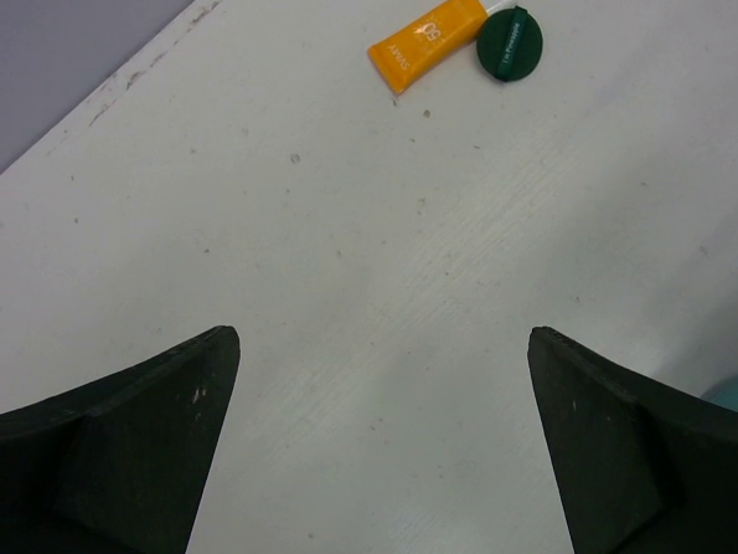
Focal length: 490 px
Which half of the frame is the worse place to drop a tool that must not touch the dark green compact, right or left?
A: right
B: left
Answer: A
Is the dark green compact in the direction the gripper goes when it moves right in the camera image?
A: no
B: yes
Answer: B
